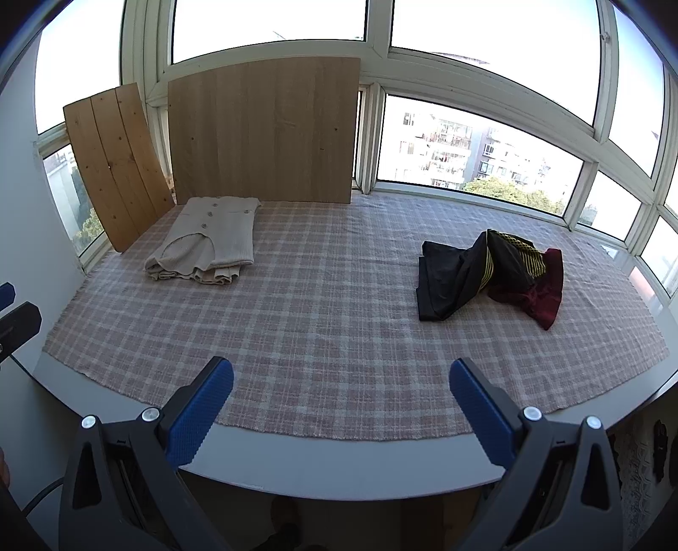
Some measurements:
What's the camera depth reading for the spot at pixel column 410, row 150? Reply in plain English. 27.5 in, roughly.
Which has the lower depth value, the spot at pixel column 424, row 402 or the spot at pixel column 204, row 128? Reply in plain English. The spot at pixel column 424, row 402.
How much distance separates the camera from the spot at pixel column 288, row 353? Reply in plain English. 13.6 in from the camera.
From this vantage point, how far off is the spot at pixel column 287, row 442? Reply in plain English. 10.0 in from the camera.
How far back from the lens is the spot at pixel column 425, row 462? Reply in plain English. The camera is 9.5 in from the spot at pixel column 425, row 462.
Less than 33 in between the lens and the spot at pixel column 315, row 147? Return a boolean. true
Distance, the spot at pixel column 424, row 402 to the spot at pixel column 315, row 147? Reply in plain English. ~23.6 in
